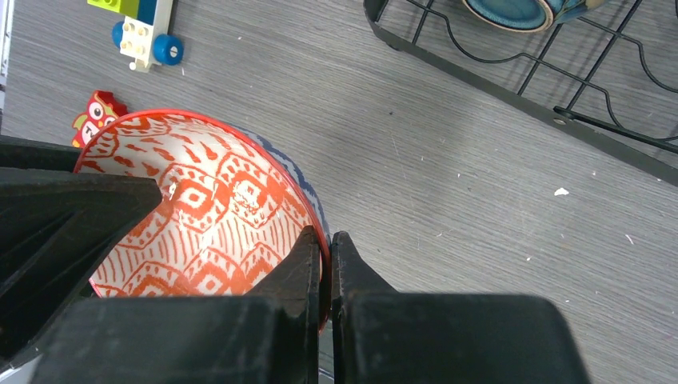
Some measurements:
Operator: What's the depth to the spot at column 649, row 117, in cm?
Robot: 26.1 centimeters
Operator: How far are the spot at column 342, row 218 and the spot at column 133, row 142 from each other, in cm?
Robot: 21.9 centimeters
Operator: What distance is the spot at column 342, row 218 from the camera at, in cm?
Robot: 33.3 centimeters
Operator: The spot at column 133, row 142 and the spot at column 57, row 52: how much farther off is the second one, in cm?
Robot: 23.8 centimeters
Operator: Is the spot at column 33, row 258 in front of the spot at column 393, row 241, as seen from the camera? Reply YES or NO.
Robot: YES
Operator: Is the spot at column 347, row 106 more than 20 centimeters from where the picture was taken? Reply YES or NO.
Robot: YES
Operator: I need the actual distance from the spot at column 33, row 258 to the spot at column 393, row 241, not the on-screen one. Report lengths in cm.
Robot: 26.3 centimeters
